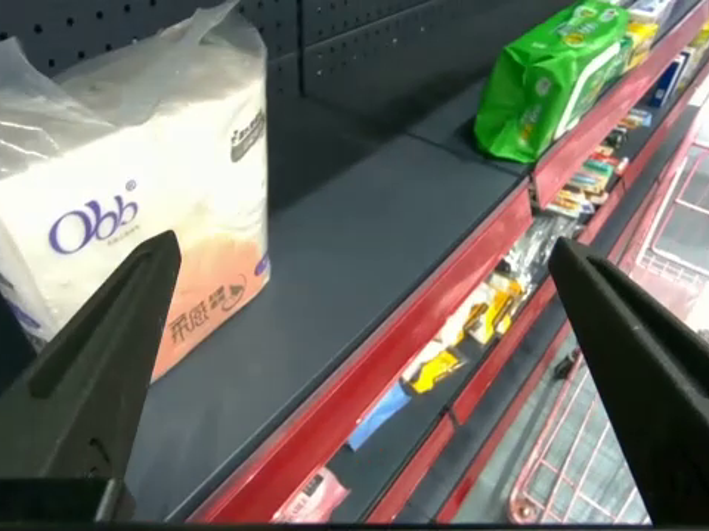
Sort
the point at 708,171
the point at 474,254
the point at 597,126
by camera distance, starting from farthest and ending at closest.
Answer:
the point at 708,171 > the point at 597,126 > the point at 474,254

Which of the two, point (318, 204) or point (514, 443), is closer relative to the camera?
point (318, 204)

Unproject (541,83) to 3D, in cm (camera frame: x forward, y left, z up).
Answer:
(44.5, -16.5, 16.3)

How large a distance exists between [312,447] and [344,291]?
11.7cm

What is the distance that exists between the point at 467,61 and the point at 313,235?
0.451 meters

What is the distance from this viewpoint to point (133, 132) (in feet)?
0.680

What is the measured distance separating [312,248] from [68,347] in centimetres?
32.3

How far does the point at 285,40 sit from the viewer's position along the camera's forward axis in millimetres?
579

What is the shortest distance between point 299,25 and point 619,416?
59.5 centimetres

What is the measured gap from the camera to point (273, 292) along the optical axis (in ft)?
1.208

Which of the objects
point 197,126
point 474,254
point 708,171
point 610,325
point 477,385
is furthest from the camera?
point 708,171

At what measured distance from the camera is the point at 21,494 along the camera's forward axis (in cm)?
6.0

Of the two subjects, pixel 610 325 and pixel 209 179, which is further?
pixel 209 179

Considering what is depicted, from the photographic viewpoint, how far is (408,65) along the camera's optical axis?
2.310 ft

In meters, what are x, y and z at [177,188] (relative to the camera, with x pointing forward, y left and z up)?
(0.238, 0.089, 0.039)

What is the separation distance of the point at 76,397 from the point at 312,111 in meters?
0.557

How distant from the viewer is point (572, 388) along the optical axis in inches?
51.78

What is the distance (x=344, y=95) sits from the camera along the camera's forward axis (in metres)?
0.628

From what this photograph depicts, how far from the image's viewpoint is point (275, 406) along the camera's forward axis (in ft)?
0.996

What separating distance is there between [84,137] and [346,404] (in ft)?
0.747

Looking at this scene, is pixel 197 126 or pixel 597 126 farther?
pixel 597 126

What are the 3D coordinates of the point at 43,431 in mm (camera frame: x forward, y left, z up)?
(70, 46, -25)

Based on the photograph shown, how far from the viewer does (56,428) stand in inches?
2.76
